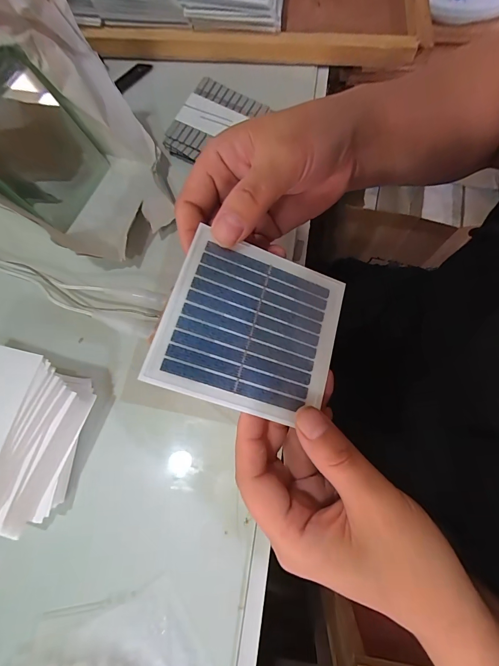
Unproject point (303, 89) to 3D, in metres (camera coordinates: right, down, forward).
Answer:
(0.066, -0.295, 0.411)

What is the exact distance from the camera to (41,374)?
22.3cm

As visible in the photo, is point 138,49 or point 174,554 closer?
point 174,554

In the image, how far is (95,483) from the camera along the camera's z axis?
0.257m

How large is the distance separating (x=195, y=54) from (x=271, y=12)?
3.63 inches

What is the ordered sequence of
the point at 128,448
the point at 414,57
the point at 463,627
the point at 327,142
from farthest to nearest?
1. the point at 414,57
2. the point at 128,448
3. the point at 327,142
4. the point at 463,627

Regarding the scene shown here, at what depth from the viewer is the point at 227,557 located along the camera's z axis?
0.773 feet

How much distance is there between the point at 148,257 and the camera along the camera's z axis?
0.320m

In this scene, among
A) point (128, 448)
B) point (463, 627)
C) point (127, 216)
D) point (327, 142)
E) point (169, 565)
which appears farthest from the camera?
point (127, 216)

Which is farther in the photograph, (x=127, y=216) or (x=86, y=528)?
(x=127, y=216)

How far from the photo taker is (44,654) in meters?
0.215

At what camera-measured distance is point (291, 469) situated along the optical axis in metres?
0.189

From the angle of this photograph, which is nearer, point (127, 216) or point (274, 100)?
point (127, 216)

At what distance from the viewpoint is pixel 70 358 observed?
291 millimetres

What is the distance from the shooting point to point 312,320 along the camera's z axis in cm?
19.2

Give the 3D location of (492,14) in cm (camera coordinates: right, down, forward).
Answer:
(45.6, -59.3, 62.4)

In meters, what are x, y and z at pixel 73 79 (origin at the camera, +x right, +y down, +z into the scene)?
(-0.148, -0.213, 0.295)

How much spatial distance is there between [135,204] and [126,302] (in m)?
0.127

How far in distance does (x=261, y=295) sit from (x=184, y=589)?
0.718ft

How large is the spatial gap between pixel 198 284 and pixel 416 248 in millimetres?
729

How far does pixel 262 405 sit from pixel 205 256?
0.089 metres

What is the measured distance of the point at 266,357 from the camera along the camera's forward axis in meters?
0.178

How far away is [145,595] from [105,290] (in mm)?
227
